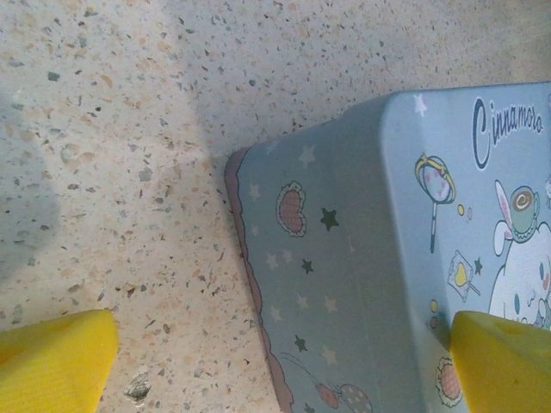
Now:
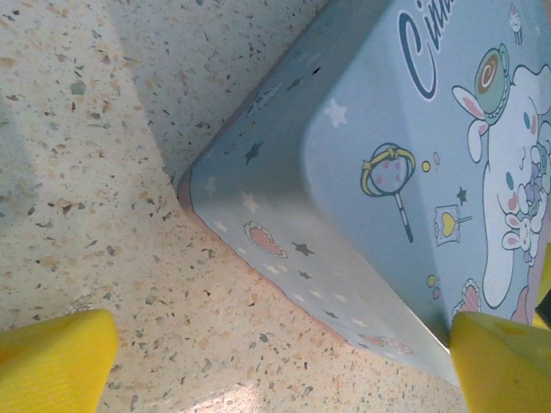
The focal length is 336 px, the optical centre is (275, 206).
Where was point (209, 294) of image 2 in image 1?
[248, 363]
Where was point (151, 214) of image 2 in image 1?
[202, 291]
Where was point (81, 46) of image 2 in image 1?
[150, 134]
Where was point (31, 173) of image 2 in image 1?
[102, 260]
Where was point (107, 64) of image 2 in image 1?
[171, 149]
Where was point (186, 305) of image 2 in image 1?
[228, 375]
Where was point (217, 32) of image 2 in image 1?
[266, 110]
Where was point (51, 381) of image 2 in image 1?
on the gripper
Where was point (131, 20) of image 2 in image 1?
[193, 106]
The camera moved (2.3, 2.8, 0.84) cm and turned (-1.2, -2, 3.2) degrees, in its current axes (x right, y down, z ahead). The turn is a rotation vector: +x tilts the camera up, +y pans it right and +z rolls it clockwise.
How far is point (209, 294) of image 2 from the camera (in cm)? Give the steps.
Same point in image 1: (248, 363)
Lens distortion: small
Corrected for the turn = (248, 363) rotated by (1.2, 2, -3.2) degrees = (268, 355)
Shift in y = 355 - 294 = 61 px
Pixels from centre = 355 - 206 = 149 px
Depth = (focal length * move down - pixels from centre * move ahead) / shift = (336 * 2.8 - 149 * 0.84) / 61 = (940.8 - 125.16) / 61 = 815.64 / 61 = 13.4 cm
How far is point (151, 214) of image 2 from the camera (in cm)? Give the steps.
Same point in image 1: (202, 291)
Lens distortion: small
Corrected for the turn = (202, 291) rotated by (1.2, 2, -3.2) degrees = (219, 287)
Shift in y = 287 - 214 = 73 px
Pixels from centre = 287 - 206 = 81 px
Depth = (focal length * move down - pixels from centre * move ahead) / shift = (336 * 2.8 - 81 * 0.84) / 73 = (940.8 - 68.04) / 73 = 872.76 / 73 = 12.0 cm
